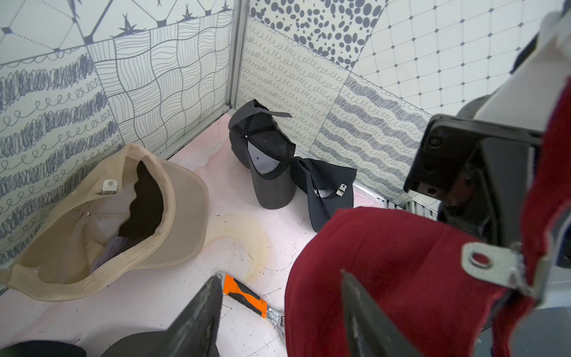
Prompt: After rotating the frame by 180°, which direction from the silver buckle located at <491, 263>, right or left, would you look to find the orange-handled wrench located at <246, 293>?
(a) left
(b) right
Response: b

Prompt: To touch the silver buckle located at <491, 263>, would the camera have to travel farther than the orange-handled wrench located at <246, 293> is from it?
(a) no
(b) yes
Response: a

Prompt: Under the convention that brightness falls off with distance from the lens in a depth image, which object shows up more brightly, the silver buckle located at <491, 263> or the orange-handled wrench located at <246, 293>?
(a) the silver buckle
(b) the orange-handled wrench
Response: a

